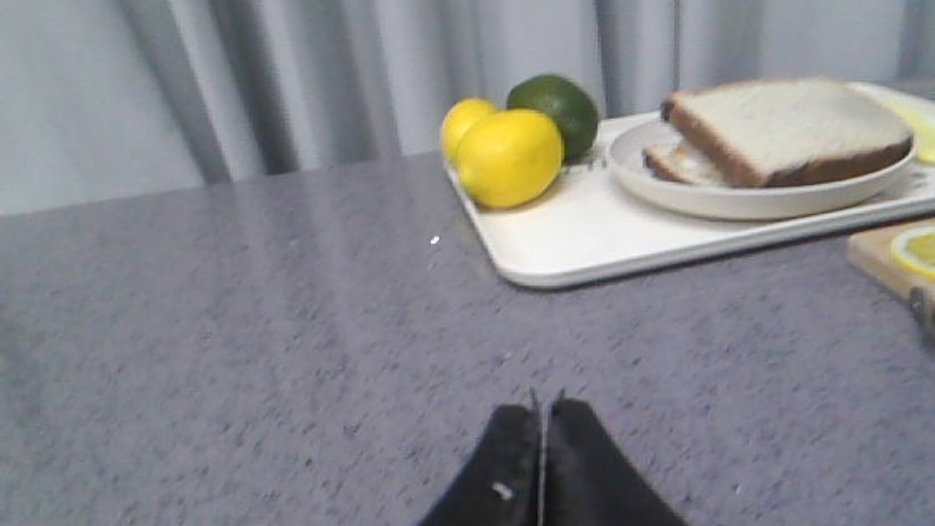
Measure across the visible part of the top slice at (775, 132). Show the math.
True size ≈ 14.2 cm
Edge pixels: (686, 138), (905, 125)
Size in the image = √((905 - 686)² + (138 - 125)²) = 219 px
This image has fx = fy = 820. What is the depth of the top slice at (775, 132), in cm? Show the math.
Depth = focal length × true size / size in the image = 820 × 14.2 / 219 = 53.2 cm
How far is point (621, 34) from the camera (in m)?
0.73
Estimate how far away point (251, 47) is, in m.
0.68
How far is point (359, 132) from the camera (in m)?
0.74
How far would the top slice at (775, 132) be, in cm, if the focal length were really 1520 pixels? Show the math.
Depth = focal length × true size / size in the image = 1520 × 14.2 / 219 = 98.6 cm
